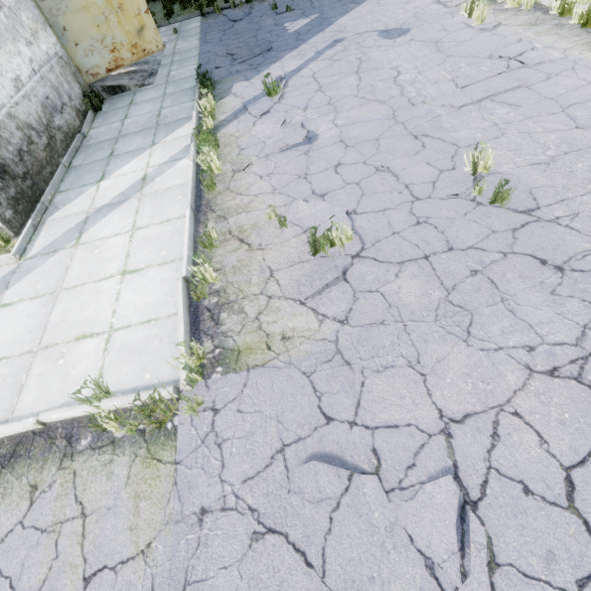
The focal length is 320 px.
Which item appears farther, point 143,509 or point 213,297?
point 213,297

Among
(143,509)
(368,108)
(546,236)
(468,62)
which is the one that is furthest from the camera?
(468,62)

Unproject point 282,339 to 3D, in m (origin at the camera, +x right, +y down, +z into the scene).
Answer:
(-0.14, 0.48, 3.52)

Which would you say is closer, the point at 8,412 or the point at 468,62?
the point at 8,412

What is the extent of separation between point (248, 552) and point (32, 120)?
9.05m

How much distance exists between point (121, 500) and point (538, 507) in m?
3.36

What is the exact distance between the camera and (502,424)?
2645mm

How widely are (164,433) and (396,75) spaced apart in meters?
8.07

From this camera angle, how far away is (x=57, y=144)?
7502mm

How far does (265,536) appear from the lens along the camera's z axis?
2.49m

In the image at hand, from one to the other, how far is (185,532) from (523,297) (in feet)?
12.6

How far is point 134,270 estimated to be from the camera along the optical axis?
4676 mm

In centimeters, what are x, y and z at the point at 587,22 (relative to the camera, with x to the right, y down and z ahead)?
(609, -570, 657)

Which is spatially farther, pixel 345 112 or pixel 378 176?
pixel 345 112

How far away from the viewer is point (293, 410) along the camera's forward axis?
303cm

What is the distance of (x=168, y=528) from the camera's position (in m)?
2.65

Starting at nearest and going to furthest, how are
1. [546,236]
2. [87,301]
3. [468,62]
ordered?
[546,236] → [87,301] → [468,62]

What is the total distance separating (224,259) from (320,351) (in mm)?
1897

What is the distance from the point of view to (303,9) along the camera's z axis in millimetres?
11810

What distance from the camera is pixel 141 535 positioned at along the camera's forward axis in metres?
2.65

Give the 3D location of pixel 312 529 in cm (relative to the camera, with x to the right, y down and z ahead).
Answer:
(13, 176, 241)

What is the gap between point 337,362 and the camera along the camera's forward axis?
324cm

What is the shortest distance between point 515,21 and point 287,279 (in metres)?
9.02
